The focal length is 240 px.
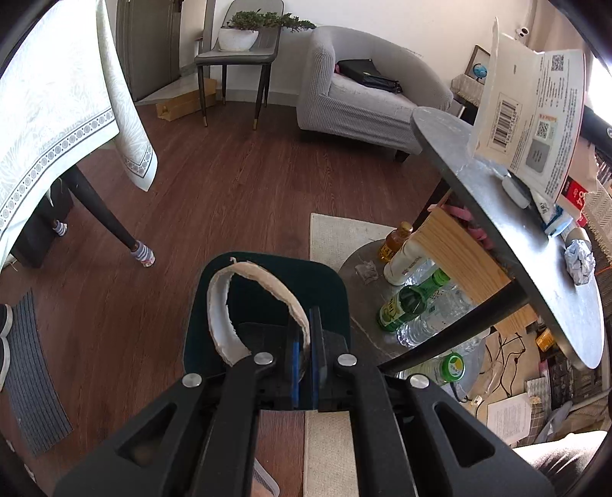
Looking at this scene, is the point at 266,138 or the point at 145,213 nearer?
the point at 145,213

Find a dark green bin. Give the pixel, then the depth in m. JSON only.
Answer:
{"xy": [329, 291], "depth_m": 0.385}

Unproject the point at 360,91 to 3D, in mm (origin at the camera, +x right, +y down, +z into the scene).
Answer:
(248, -707, 829)

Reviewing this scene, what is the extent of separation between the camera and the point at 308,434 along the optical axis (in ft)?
1.40

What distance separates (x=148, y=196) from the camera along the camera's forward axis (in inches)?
29.47

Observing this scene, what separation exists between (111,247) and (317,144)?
3.437 feet

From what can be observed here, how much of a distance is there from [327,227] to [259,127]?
2.576 ft

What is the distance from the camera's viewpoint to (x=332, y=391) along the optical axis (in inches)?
2.63

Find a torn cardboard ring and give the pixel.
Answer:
(245,302)

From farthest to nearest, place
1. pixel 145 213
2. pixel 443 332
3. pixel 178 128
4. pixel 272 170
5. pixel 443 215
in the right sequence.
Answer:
pixel 178 128
pixel 272 170
pixel 145 213
pixel 443 215
pixel 443 332

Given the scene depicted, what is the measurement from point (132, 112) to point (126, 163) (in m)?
0.10

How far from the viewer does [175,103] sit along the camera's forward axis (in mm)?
1137

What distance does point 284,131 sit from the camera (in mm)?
1164

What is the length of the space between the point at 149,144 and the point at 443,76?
1821 millimetres

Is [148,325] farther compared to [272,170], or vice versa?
[272,170]

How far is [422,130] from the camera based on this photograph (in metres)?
0.20

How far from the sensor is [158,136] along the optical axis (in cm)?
101.0

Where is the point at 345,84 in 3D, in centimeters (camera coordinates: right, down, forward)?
(18.7, -75.0, 83.4)

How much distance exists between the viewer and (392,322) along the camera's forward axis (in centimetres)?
43.0
